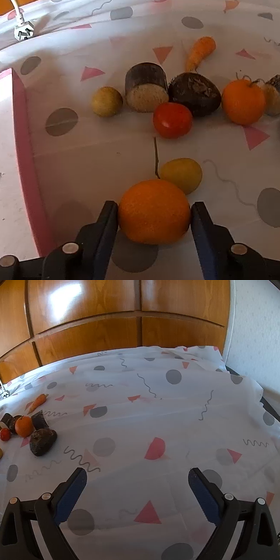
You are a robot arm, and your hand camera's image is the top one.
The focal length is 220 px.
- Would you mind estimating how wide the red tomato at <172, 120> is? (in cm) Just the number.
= 3.0
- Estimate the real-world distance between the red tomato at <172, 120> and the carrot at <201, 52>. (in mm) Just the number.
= 112
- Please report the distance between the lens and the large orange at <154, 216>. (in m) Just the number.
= 0.104
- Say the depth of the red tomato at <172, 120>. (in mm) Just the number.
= 153
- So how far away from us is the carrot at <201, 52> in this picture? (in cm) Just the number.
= 21.6
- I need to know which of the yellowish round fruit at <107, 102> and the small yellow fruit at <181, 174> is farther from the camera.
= yellowish round fruit
